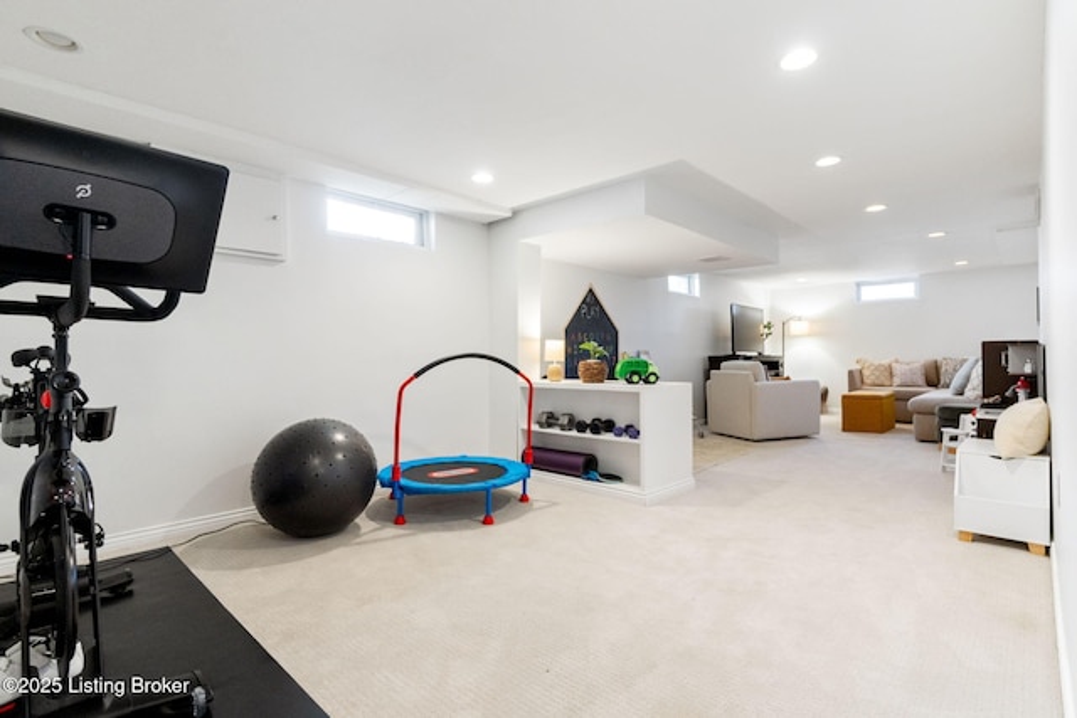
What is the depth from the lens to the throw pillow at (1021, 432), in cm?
277.1
